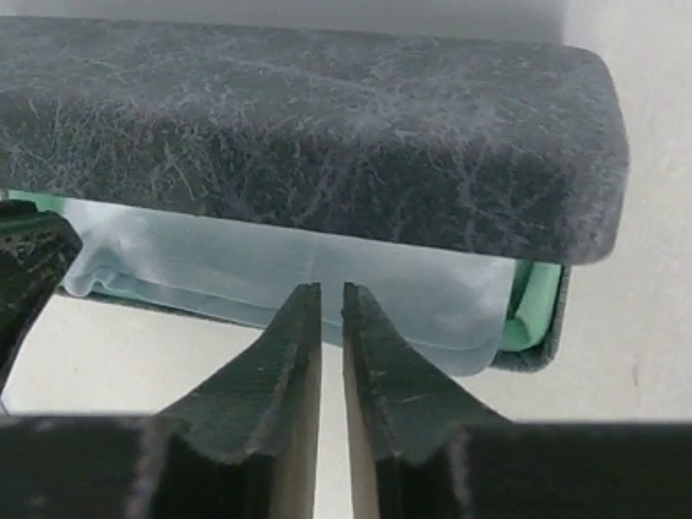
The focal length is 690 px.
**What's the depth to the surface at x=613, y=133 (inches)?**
3.9 inches.

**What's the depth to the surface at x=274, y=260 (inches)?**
7.5 inches.

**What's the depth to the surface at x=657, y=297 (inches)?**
7.2 inches.

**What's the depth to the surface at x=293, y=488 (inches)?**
3.2 inches.

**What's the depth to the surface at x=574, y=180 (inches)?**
3.6 inches.

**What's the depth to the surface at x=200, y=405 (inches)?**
3.3 inches.

